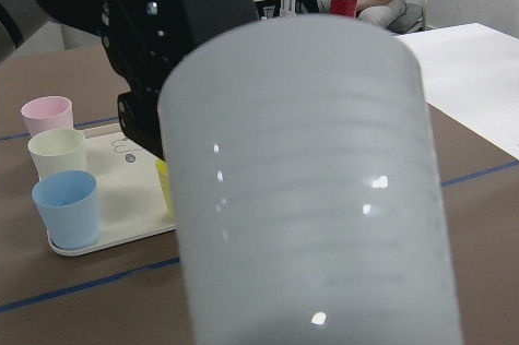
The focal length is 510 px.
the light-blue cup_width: 6.7cm
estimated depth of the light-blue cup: 65.3cm
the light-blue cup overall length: 9.8cm
